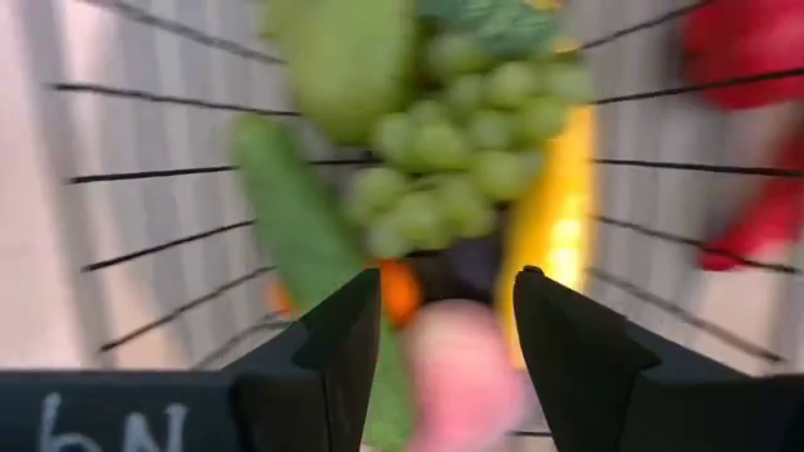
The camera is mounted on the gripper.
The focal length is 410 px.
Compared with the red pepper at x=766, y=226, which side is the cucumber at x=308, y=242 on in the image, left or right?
left
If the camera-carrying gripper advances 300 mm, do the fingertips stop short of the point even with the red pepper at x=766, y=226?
no
